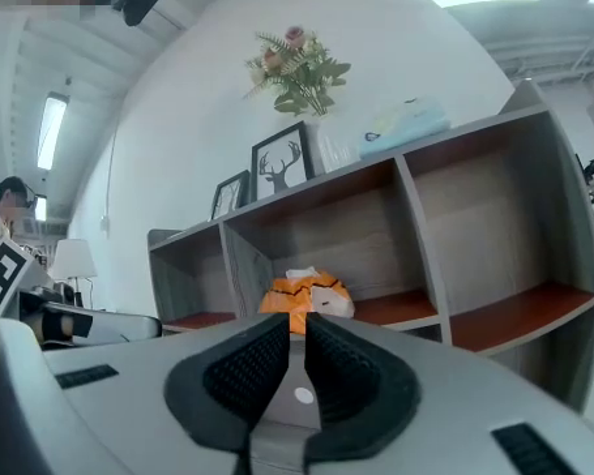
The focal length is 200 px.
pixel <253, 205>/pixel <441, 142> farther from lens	pixel <253, 205>
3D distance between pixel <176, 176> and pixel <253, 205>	0.542 metres
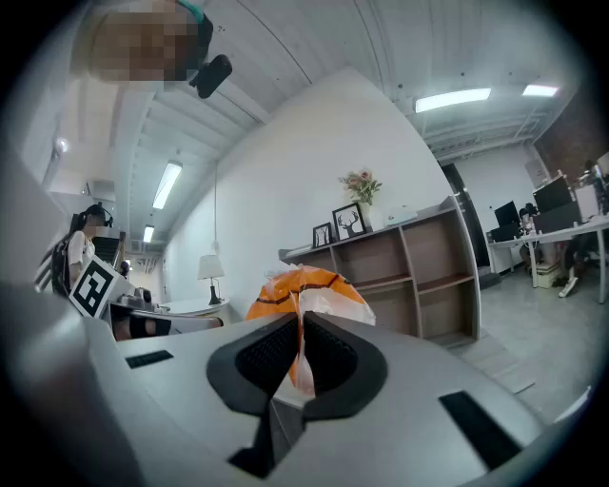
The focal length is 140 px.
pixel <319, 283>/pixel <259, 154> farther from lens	pixel <259, 154>
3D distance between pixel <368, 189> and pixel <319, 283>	0.620 metres
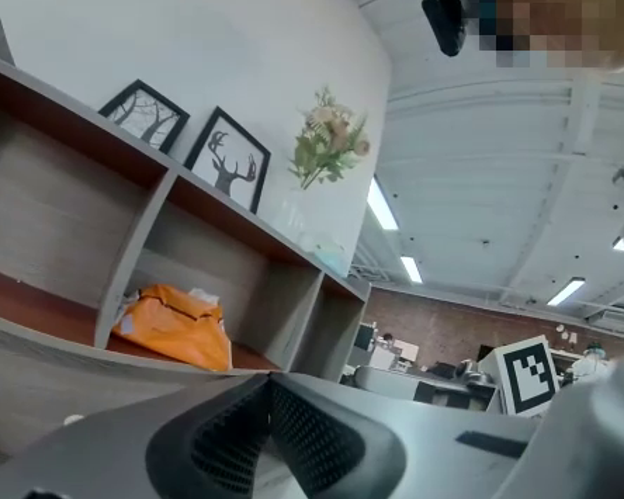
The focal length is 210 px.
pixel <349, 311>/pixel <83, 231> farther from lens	pixel <349, 311>
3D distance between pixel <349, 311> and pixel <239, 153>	0.506 metres
